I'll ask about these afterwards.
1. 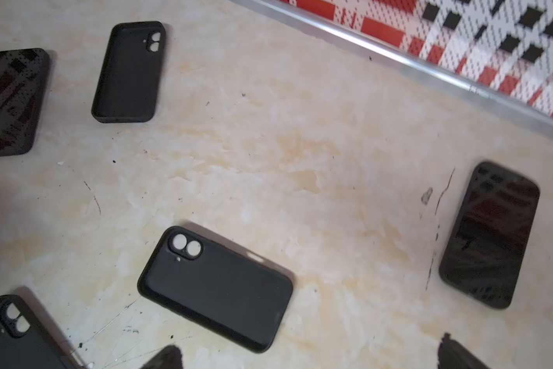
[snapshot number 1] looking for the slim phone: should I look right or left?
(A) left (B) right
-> B
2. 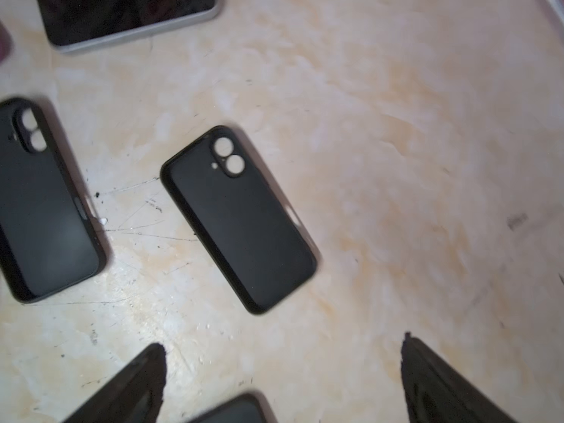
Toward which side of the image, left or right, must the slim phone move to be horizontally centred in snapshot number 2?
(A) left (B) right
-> B
